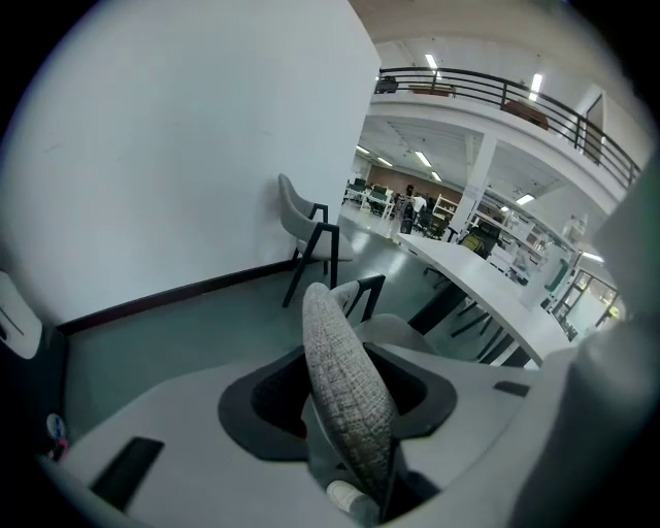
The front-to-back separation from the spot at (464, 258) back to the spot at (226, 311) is 34.0 cm.
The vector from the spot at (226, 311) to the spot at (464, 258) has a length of 124.5 cm.
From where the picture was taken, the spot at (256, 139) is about 66.8 cm away.
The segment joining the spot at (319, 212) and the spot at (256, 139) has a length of 67.0 cm.
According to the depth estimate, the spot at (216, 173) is 63.1 cm from the camera.
